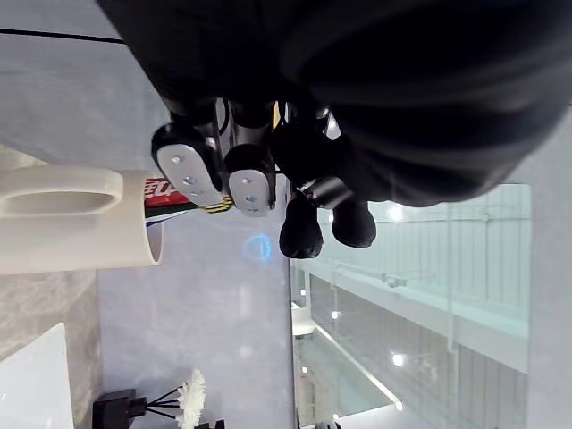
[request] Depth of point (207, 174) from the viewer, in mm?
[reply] It's 98 mm away.
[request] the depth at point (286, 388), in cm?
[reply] That's 73.3 cm.
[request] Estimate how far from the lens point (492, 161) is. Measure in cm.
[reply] About 5.4 cm from the camera.
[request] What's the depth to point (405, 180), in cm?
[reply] It's roughly 6.5 cm from the lens.
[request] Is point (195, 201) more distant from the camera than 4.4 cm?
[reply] yes
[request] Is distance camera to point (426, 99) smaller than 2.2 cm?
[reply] no
